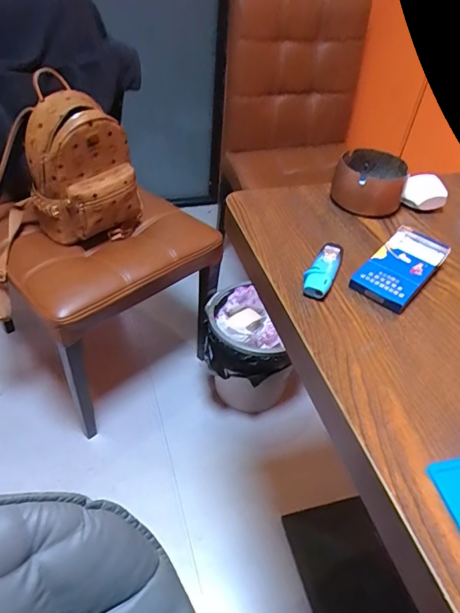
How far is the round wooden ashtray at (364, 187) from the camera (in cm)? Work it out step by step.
Endpoints: (331, 182), (405, 182)
Real span ≈ 9.3 cm
Span in pixels = 405 − 331 = 74 px
Focal length ≈ 440 px
Distance from the camera = focal length × real span / span in pixels = 440 × 9.3 / 74 = 55.3 cm
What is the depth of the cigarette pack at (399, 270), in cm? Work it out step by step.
Endpoints: (426, 236), (372, 300)
Real span ≈ 8.6 cm
Span in pixels = √((426 − 372)² + (300 − 236)²) = 84 px
Distance from the camera = focal length × real span / span in pixels = 440 × 8.6 / 84 = 45.0 cm
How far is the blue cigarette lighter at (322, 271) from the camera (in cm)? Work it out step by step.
Endpoints: (335, 244), (308, 298)
Real span ≈ 6.0 cm
Span in pixels = √((335 − 308)² + (298 − 244)²) = 60 px
Distance from the camera = focal length × real span / span in pixels = 440 × 6.0 / 60 = 44.0 cm
